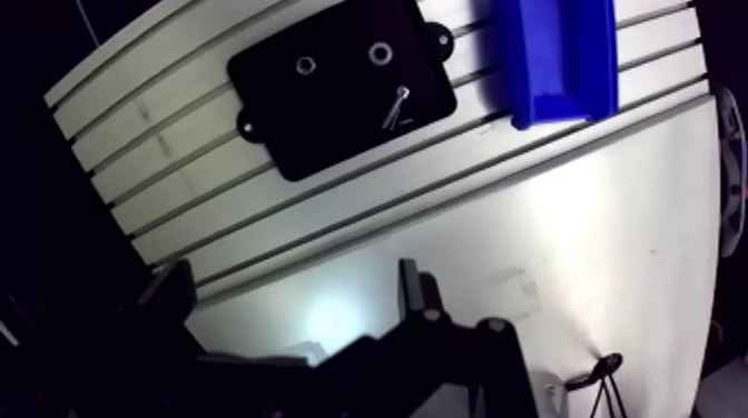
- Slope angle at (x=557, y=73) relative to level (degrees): 2°
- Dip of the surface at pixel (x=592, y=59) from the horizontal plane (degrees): 85°
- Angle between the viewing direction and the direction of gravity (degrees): 24°
